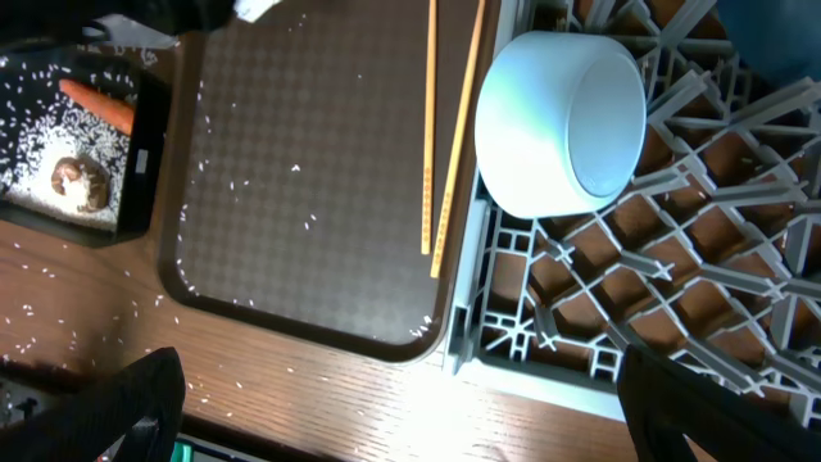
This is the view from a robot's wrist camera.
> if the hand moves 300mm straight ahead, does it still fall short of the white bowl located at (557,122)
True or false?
False.
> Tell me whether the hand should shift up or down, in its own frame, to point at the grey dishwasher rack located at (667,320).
Down.
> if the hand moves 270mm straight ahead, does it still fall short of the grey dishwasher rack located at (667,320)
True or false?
False.
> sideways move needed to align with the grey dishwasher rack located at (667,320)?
Right: 191mm.
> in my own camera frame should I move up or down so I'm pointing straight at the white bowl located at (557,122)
Up.
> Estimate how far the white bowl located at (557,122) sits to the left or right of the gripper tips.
Right: 77mm.
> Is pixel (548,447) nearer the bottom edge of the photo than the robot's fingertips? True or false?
True.
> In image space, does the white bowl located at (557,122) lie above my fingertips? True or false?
True.
